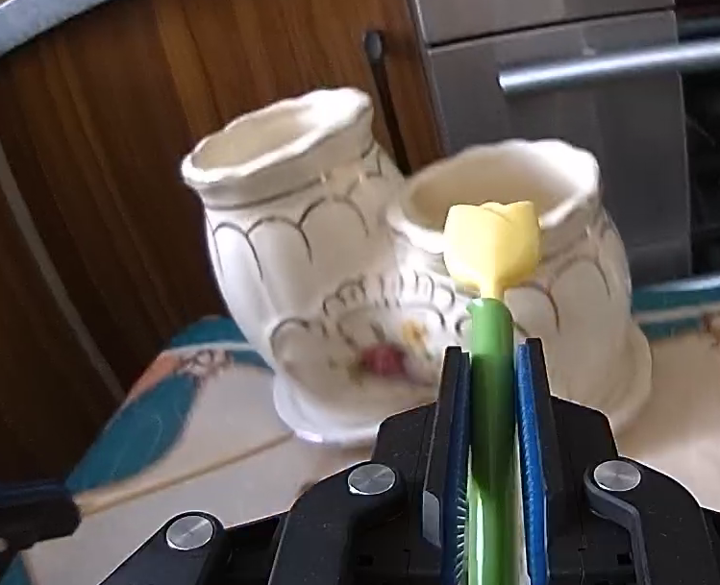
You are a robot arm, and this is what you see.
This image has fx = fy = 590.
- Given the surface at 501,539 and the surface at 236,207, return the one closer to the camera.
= surface at 501,539
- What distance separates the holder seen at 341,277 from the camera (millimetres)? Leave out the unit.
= 222
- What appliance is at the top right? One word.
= Oven
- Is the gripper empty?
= No, it's holding something.
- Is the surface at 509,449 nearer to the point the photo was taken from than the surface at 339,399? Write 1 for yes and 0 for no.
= 1
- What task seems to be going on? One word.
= Placing
